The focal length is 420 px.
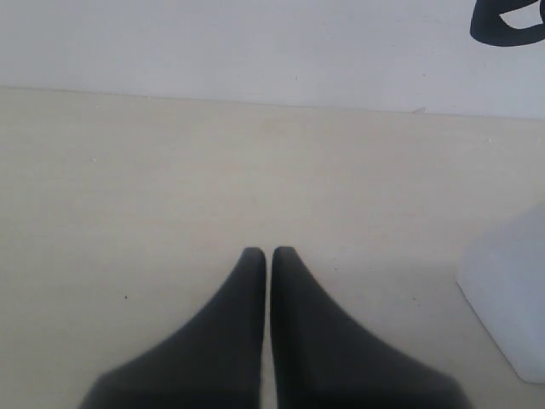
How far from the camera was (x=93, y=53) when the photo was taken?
0.648 meters

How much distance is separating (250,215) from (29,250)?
20.9cm

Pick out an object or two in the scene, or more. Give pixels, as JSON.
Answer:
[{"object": "helmet", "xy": [506, 22]}]

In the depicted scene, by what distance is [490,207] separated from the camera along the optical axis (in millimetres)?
517

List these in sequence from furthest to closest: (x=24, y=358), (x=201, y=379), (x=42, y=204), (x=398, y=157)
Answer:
(x=398, y=157) → (x=42, y=204) → (x=24, y=358) → (x=201, y=379)

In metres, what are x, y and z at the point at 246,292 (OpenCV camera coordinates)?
(-0.005, 0.023, 0.088)

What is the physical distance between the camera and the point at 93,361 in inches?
11.58

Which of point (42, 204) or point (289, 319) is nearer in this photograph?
point (289, 319)

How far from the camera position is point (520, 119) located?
769 millimetres

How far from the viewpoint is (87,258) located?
0.375m

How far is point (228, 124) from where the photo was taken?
2.097ft

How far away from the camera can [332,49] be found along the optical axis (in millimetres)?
678

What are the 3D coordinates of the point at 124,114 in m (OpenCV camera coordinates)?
(-0.218, -0.106, 0.630)

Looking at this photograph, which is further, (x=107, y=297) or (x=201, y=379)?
(x=107, y=297)

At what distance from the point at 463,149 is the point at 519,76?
0.191m

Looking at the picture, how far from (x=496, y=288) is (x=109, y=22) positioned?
0.600 m

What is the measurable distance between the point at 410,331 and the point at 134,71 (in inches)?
21.69

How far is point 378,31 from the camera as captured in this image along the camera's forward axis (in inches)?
26.28
